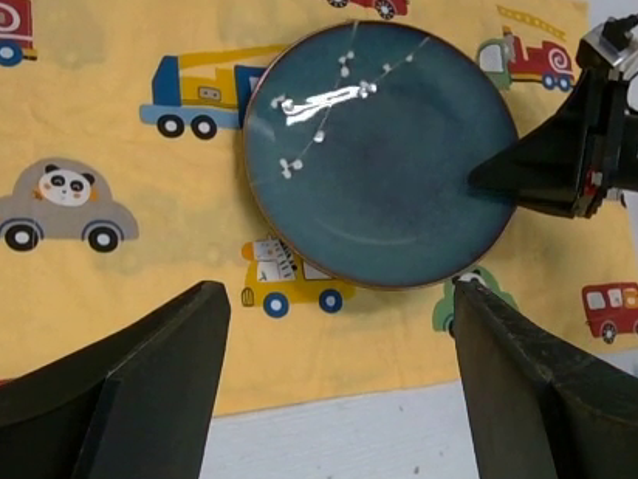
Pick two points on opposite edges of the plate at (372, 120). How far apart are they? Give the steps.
Real size ≈ 21.5 cm
Opposite edges: (380, 22), (380, 287)
Size in pixels = 287 - 22 = 265 px
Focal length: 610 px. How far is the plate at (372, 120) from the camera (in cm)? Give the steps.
Distance = focal length · real size / size in pixels = 610 · 21.5 / 265 = 49.5 cm
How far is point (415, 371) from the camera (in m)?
0.47
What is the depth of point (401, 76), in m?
0.50
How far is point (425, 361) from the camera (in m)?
0.47
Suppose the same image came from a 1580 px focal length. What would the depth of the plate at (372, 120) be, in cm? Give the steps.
Distance = focal length · real size / size in pixels = 1580 · 21.5 / 265 = 128.2 cm
